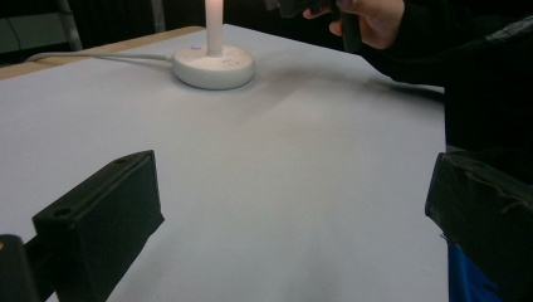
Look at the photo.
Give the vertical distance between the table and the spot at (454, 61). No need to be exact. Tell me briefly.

The spot at (454, 61) is 7 cm above the table.

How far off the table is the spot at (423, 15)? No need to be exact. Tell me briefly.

Measured up from the table, the spot at (423, 15) is at 11 cm.

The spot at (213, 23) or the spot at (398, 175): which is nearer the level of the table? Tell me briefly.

Of the spot at (213, 23) and the spot at (398, 175), the spot at (398, 175) is lower.

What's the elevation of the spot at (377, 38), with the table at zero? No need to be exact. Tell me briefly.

Measured up from the table, the spot at (377, 38) is at 8 cm.

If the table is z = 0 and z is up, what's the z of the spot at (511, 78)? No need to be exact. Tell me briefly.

The spot at (511, 78) is 6 cm above the table.

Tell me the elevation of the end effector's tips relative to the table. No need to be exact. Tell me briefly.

To bring its tips level with the table, the hand must descend 9 cm.

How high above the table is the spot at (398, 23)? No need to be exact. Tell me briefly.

Relative to the table, the height of the spot at (398, 23) is 10 cm.

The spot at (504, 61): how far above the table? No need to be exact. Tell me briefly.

The spot at (504, 61) is 8 cm above the table.

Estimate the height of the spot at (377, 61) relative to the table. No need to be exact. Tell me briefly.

Measured up from the table, the spot at (377, 61) is at 5 cm.

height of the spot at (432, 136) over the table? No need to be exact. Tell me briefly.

The spot at (432, 136) is 0 cm above the table.

